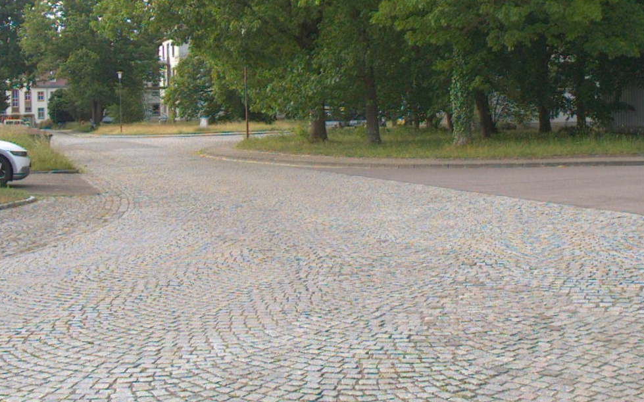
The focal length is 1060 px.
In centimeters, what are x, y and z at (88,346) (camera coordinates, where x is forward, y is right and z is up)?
(702, -153, -91)

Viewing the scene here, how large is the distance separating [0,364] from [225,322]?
1.71 meters

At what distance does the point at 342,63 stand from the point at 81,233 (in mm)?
20957

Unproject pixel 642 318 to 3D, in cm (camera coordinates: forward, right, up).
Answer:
(765, 228, -79)

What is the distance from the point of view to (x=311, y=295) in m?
8.66

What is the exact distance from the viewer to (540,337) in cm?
705

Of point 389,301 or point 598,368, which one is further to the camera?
point 389,301

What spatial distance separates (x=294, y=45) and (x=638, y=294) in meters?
35.1

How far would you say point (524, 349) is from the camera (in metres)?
6.72

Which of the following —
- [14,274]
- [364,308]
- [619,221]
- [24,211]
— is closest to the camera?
[364,308]

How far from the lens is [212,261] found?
1093 centimetres

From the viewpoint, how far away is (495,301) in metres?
8.36

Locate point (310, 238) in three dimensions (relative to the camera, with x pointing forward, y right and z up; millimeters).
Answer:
(12988, -135, -435)

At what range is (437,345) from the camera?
690cm

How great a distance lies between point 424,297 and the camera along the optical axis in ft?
28.5

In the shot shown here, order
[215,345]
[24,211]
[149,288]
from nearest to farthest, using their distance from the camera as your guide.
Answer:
1. [215,345]
2. [149,288]
3. [24,211]

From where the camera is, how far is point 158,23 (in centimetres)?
4022

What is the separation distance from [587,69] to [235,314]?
29.7 metres

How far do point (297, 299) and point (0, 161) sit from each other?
54.9 ft

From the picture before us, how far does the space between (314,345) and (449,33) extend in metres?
24.8

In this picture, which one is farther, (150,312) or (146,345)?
(150,312)

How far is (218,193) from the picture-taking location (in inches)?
837
